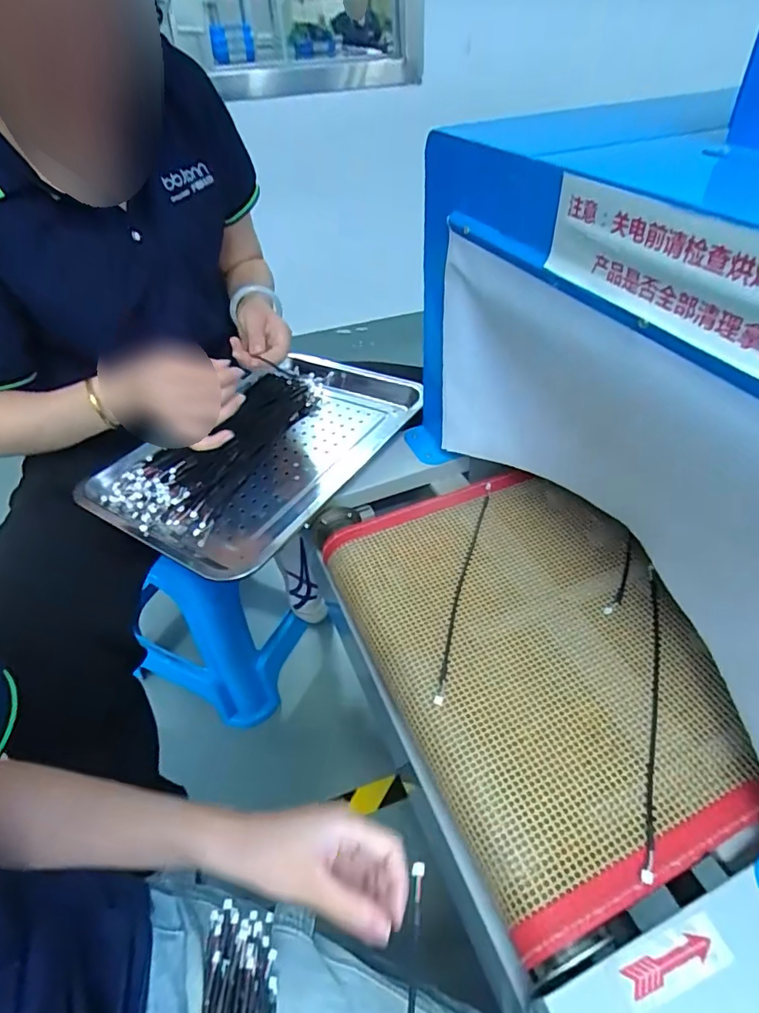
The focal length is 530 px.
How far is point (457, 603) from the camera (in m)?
0.53
